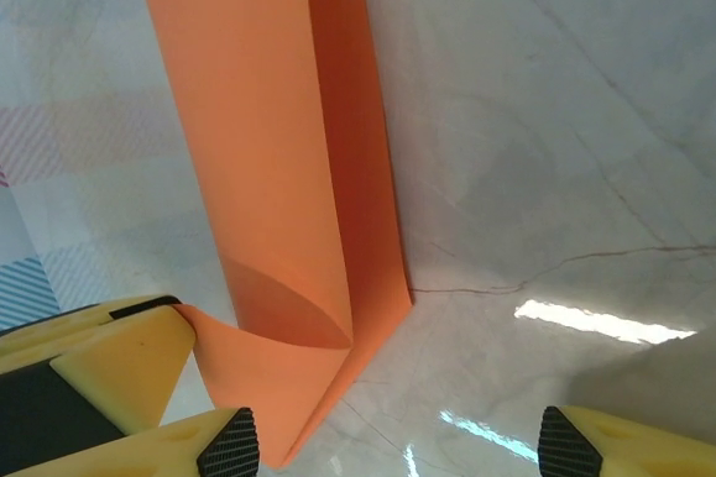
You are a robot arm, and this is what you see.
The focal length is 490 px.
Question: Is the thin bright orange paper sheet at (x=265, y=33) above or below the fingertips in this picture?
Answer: Above.

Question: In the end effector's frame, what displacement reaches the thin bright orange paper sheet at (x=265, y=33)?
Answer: 2.9 cm to the left; 6.8 cm up; 4.9 cm forward.

